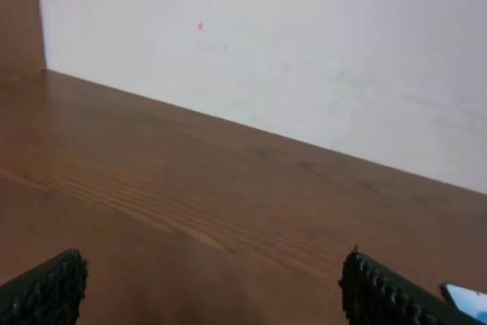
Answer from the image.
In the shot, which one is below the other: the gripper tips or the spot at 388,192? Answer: the gripper tips
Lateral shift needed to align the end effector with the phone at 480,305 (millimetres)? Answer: right by 285 millimetres
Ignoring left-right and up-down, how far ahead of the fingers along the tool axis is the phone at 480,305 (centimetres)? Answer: 14.4 centimetres
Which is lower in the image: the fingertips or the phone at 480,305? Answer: the phone at 480,305
